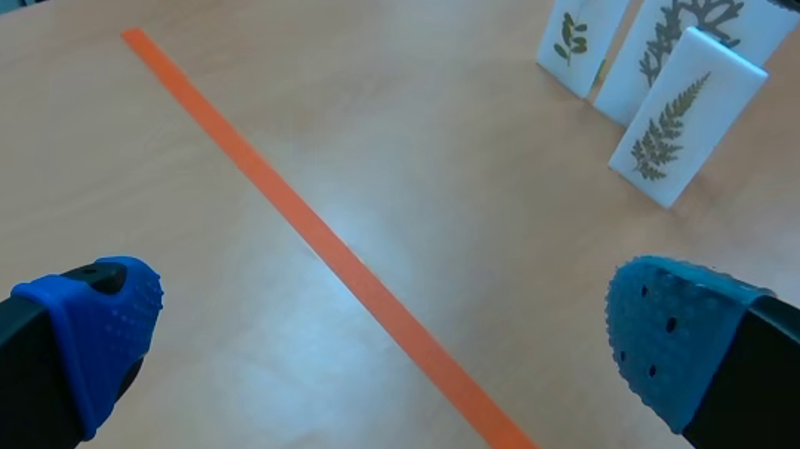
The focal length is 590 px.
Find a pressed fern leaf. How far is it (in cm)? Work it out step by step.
Pixel: (654, 151)
Opposite edges: (640, 174), (708, 73)
Size in the image = √((708 - 640)² + (174 - 73)²) = 122 px
True size ≈ 7.8 cm
Distance = focal length · true size / size in the image = 590 · 7.8 / 122 = 37.7 cm
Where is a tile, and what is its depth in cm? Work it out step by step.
Pixel: (704, 88)
Opposite edges: (637, 187), (729, 49)
Size in the image = √((729 - 637)² + (187 - 49)²) = 166 px
True size ≈ 10.4 cm
Distance = focal length · true size / size in the image = 590 · 10.4 / 166 = 37.0 cm
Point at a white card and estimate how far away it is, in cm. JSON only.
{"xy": [591, 3], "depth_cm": 44.1}
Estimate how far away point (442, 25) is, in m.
0.510
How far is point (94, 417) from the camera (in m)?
0.092
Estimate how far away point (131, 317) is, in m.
0.097
